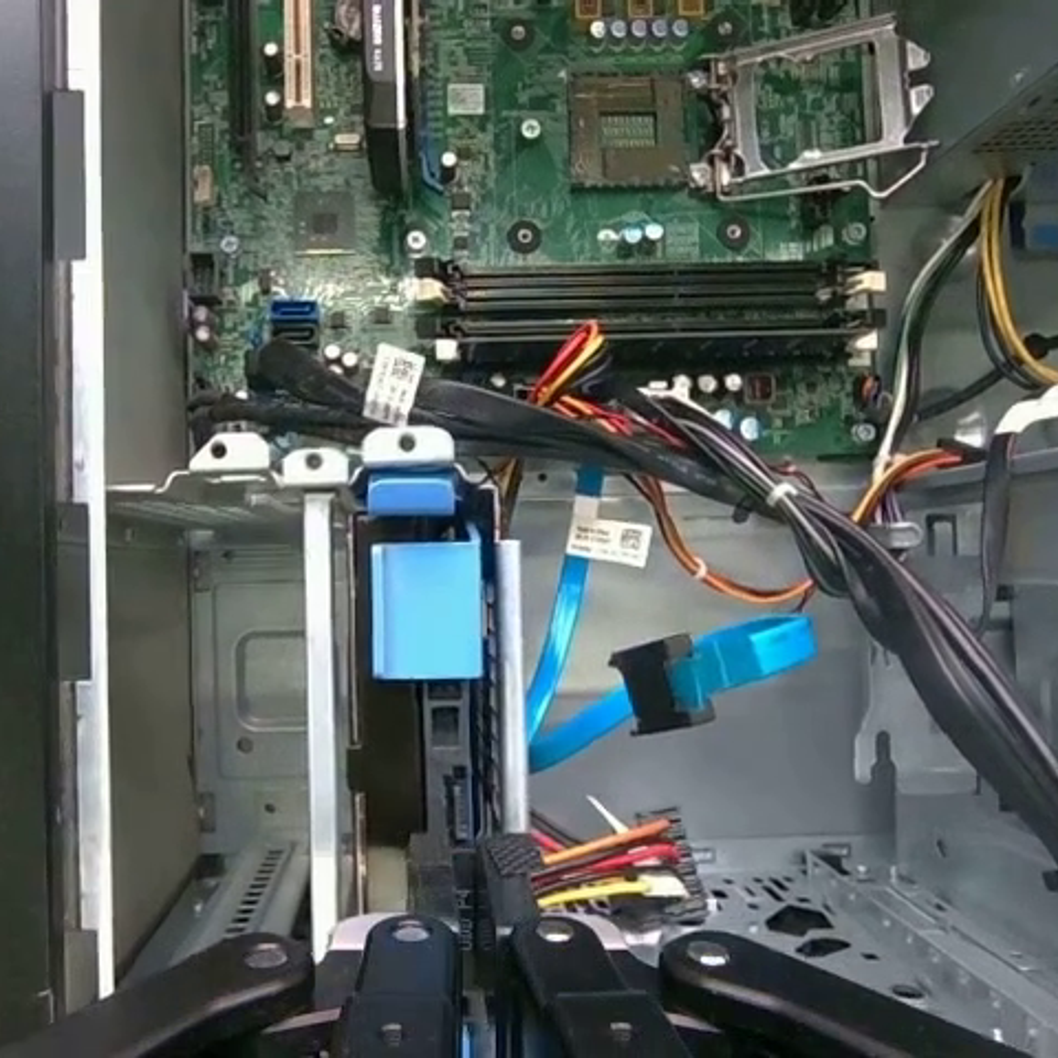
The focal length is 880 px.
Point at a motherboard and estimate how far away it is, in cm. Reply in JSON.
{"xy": [452, 181], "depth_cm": 31.1}
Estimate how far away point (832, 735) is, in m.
0.321
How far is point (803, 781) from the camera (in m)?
0.321
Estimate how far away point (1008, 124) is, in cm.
26.3
